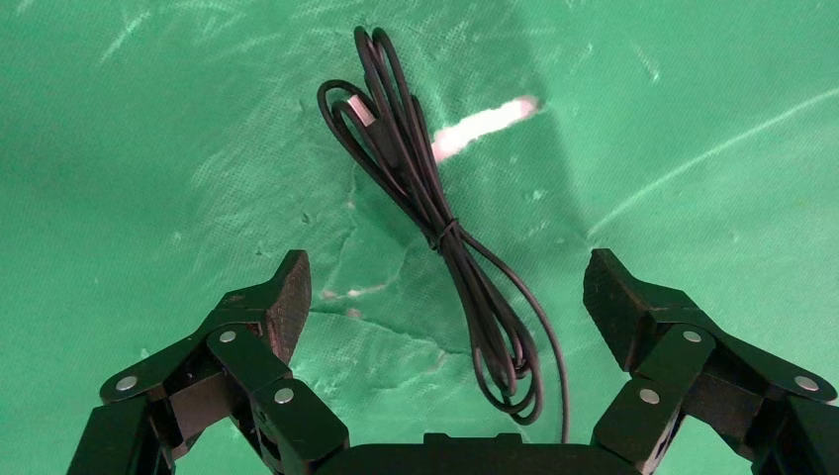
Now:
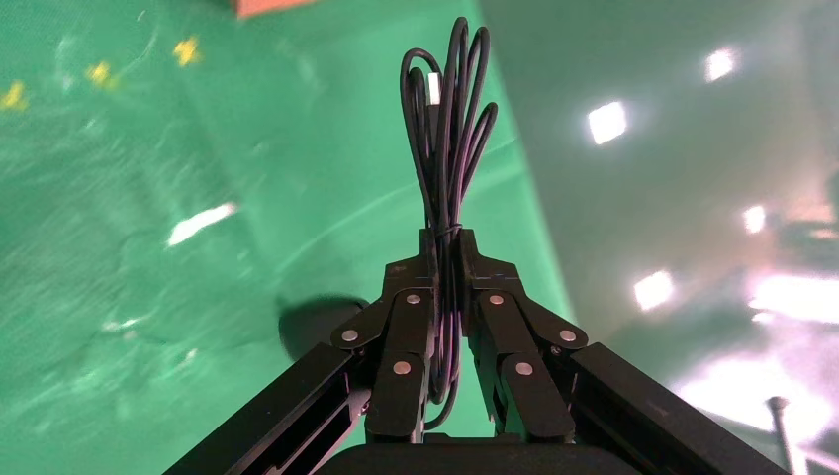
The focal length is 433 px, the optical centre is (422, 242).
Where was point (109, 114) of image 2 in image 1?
out of view
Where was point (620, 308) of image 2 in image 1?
out of view
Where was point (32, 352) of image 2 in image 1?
hidden
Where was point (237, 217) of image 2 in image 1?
[537, 122]
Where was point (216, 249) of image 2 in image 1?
[496, 180]
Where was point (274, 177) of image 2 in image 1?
[605, 51]
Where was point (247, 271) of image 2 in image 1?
[543, 224]
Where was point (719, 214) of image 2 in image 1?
out of view
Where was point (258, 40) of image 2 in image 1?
out of view
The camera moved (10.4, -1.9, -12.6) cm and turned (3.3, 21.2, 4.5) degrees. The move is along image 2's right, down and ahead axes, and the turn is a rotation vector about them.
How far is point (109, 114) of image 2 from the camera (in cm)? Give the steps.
Same point in image 1: out of view, so can't triangulate
Depth: about 25.9 cm
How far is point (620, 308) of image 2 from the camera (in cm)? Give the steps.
Same point in image 1: out of view, so can't triangulate
Depth: about 46.6 cm
